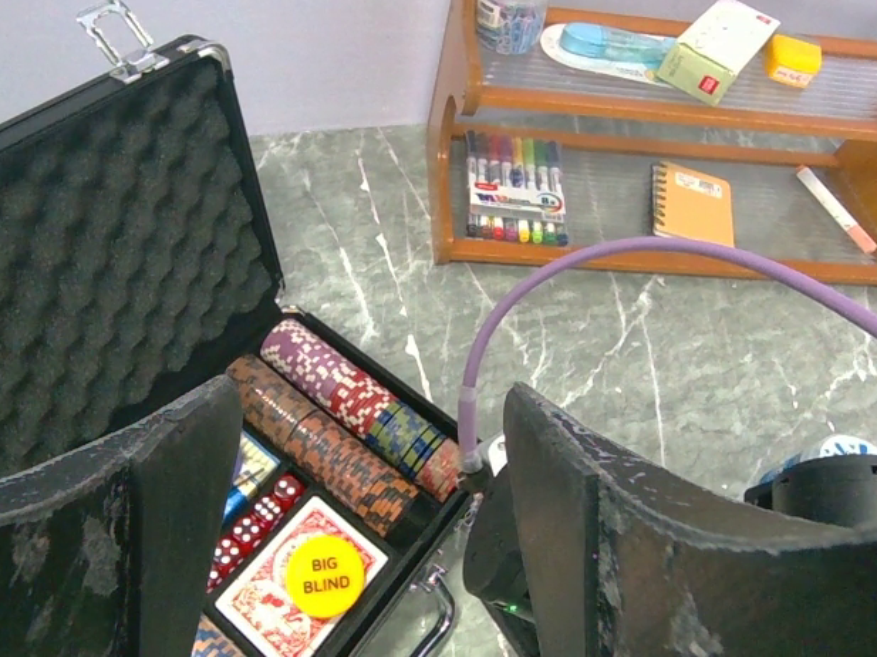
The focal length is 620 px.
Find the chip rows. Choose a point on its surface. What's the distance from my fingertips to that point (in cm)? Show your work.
Where the fingertips would meet: at (371, 391), depth ≈ 14.9 cm
Chip rows: at (344, 415), depth ≈ 44.0 cm
Forward = object depth - fingertip depth = 44.0 - 14.9 = 29.1 cm
Right of the fingertips ≈ -3.1 cm
Down from the fingertips ≈ 5.2 cm
Total distance = √(forward² + right² + down²) = √(29.1² + (-3.1)² + 5.2²) = 29.7 cm
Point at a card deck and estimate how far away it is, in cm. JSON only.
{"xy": [273, 600], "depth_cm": 37.6}
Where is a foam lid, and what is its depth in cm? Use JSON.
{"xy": [9, 302], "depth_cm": 32.1}
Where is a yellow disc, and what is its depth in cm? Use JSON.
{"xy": [326, 575], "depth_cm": 38.0}
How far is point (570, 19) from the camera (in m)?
0.54
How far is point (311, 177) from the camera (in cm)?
62.7
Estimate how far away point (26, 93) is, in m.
0.56
